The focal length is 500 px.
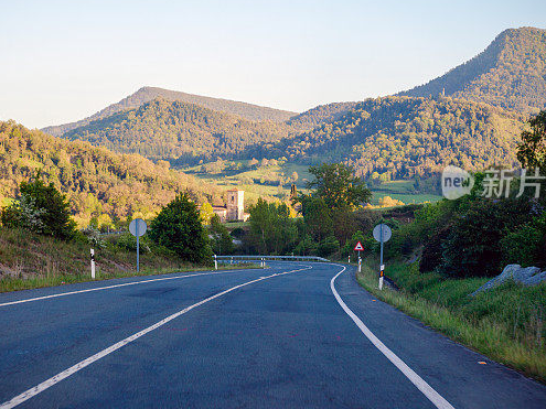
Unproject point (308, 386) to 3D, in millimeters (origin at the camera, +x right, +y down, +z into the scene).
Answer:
(329, 1740, 4929)

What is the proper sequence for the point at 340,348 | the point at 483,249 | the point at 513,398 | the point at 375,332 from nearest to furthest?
the point at 513,398 → the point at 340,348 → the point at 375,332 → the point at 483,249

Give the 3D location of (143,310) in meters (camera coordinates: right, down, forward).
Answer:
(-2.57, 2.09, 9.92)

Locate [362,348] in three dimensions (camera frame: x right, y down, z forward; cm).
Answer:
(122, 199, 713)

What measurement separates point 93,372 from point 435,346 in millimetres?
5091

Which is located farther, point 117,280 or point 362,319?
point 117,280

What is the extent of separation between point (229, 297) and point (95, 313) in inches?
209

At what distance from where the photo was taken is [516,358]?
669 cm

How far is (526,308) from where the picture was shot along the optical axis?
1279cm

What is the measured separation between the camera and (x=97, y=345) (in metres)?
6.28

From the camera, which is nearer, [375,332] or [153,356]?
[153,356]

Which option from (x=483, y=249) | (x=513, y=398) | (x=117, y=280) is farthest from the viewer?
(x=483, y=249)

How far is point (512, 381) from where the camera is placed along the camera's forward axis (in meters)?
5.69

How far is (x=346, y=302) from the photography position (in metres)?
15.0

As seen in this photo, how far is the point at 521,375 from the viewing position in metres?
6.10

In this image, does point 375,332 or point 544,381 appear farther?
point 375,332

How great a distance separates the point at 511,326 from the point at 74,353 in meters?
9.61

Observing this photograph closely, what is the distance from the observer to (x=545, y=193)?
2578cm

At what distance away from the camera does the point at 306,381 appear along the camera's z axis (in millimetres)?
5101

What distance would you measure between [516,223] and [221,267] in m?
26.1

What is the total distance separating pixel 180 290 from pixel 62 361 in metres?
9.88

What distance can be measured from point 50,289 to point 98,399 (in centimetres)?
1129

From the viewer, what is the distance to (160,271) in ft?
94.0
